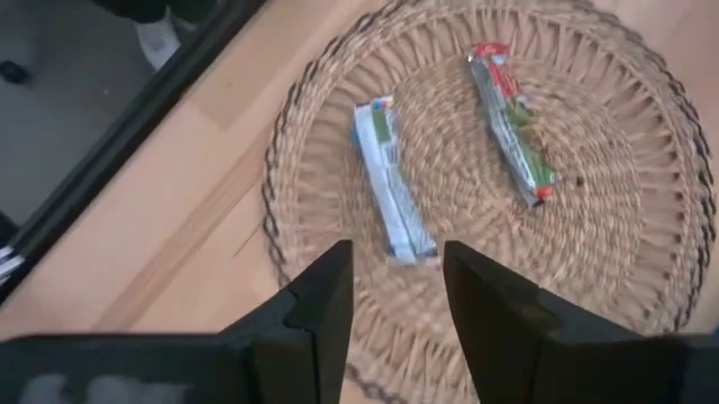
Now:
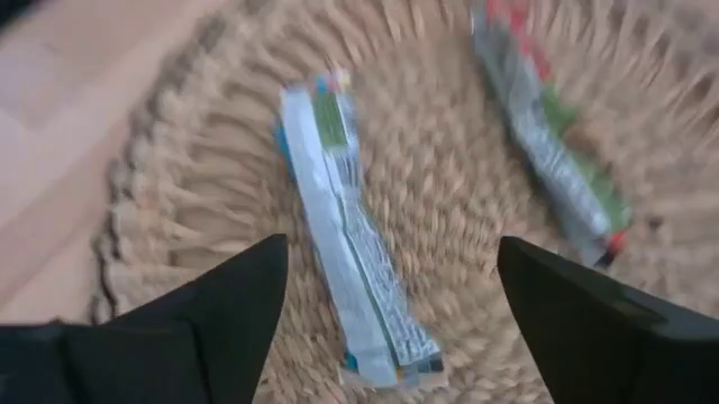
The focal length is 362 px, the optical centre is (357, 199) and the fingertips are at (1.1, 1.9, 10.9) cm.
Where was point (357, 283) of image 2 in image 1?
[395, 213]
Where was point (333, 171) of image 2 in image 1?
[383, 155]
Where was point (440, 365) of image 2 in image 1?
[436, 253]
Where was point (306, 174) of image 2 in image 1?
[369, 156]
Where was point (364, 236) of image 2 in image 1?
[400, 189]
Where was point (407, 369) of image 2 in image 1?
[419, 255]
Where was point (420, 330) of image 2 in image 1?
[427, 236]
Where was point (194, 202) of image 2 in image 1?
[309, 170]
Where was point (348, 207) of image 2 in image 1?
[392, 174]
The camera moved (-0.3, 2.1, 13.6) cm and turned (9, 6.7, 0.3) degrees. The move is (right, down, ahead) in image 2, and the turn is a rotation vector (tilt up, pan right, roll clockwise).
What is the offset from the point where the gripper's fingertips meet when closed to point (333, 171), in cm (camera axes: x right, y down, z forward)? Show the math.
In image 1: (383, 155)
Lens distortion: small
Without the rotation = (383, 155) rotated by (-9, -6.7, -0.3) degrees = (340, 212)
Parallax in y = 212 - 171 = 41 px
Pixels from centre = 212 - 199 = 13 px
Depth = (focal length * move down - pixels from centre * move ahead) / parallax = (362 * 2.1 - 13 * 13.6) / 41 = (760.2 - 176.8) / 41 = 583.4 / 41 = 14.2 cm
Right of the camera = (x - centre x) * depth / focal length = (333 - 357) * 14.2 / 362 = -0.9 cm
Down from the camera = (y - centre y) * depth / focal length = (171 - 199) * 14.2 / 362 = -1.1 cm
From the fingertips = (right, down, depth) - fingertips = (-0.9, -1.1, 14.2) - (1.1, 1.9, 10.9) = (-2.0, -3.0, 3.3) cm
If I closed now, would that point be between the fingertips? no
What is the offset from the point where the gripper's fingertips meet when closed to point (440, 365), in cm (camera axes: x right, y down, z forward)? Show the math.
In image 1: (436, 253)
Lens distortion: small
Without the rotation = (436, 253) rotated by (-9, -6.7, -0.3) degrees = (395, 311)
Parallax in y = 311 - 365 = -54 px
Pixels from centre = 311 - 199 = 112 px
Depth = (focal length * move down - pixels from centre * move ahead) / parallax = (362 * 2.1 - 112 * 13.6) / (-54) = (760.2 - 1523.2) / (-54) = -763 / (-54) = 14.1 cm
Right of the camera = (x - centre x) * depth / focal length = (440 - 357) * 14.1 / 362 = 3.2 cm
Down from the camera = (y - centre y) * depth / focal length = (365 - 199) * 14.1 / 362 = 6.5 cm
From the fingertips = (right, down, depth) - fingertips = (3.2, 6.5, 14.1) - (1.1, 1.9, 10.9) = (2.1, 4.6, 3.2) cm
If I closed now, would that point be between the fingertips? no
